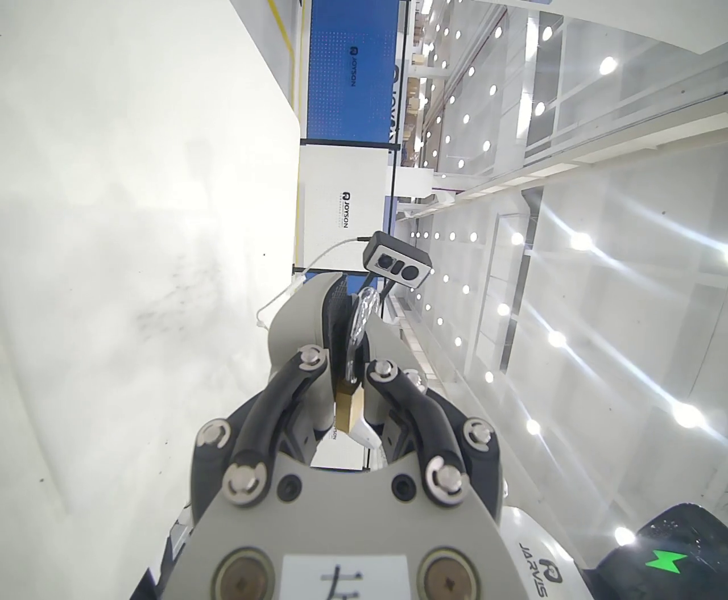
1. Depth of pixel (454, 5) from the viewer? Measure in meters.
4.41 m
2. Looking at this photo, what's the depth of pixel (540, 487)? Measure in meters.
4.11 m
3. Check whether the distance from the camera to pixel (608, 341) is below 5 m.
yes
